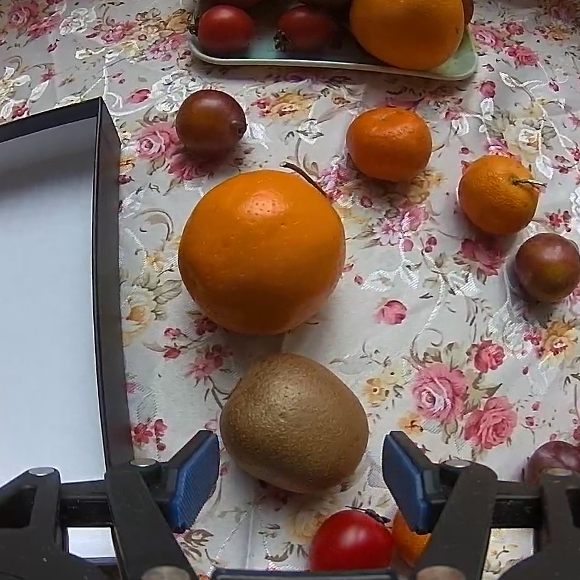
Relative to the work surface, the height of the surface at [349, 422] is 35 millimeters.
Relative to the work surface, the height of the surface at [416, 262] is 0 millimeters.
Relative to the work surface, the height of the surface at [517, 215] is 24 millimeters.
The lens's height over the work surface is 206 millimeters.
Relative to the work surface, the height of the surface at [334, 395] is 35 millimeters.
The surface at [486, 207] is 22 millimeters above the work surface.
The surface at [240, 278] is 52 millimeters above the work surface.
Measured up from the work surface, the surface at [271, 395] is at 41 millimeters.
